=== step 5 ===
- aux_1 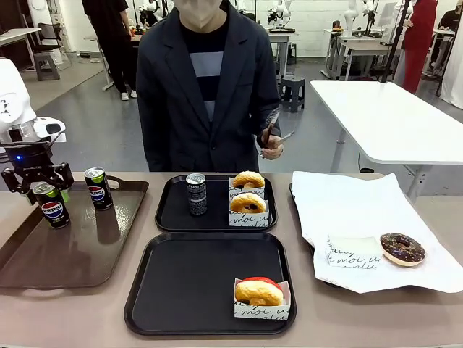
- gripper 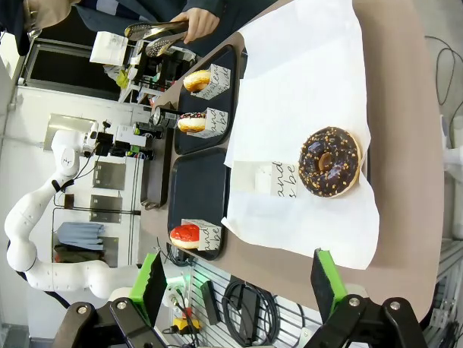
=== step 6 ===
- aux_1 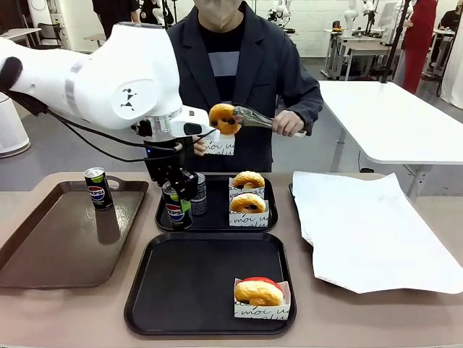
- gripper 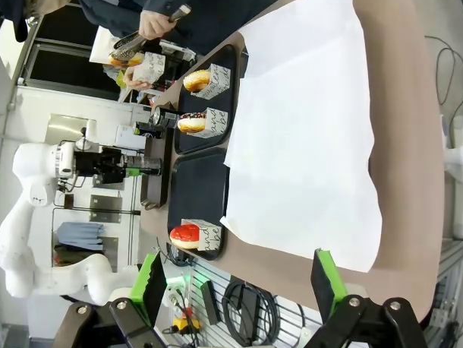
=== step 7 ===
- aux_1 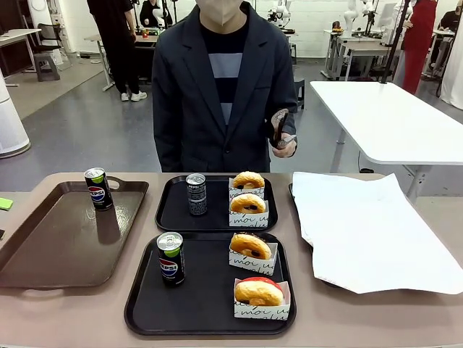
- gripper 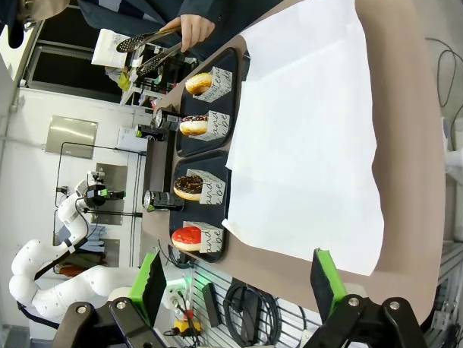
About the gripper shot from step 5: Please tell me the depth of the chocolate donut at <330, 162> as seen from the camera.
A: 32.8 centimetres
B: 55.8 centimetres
A
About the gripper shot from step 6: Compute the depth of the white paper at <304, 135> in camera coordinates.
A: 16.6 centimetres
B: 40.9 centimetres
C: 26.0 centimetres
B
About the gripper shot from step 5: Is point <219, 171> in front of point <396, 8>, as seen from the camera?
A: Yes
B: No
B
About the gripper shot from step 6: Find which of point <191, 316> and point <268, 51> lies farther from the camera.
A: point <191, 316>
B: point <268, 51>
A
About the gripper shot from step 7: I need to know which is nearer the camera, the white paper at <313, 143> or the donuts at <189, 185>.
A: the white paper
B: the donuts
A
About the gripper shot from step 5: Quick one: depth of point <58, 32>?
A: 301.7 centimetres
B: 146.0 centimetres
A
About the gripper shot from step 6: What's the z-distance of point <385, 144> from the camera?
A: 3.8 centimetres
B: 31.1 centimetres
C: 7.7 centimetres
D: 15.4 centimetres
B
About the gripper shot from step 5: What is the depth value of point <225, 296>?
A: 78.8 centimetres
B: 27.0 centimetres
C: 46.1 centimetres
A
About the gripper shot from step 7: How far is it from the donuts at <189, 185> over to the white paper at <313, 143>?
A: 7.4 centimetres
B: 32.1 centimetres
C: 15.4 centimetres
B
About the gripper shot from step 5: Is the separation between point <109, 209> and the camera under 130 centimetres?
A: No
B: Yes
A
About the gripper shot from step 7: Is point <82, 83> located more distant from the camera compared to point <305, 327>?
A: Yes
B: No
A
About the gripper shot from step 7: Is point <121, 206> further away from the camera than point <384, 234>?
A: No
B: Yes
B
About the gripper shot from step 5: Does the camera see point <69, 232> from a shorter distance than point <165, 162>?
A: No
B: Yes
A
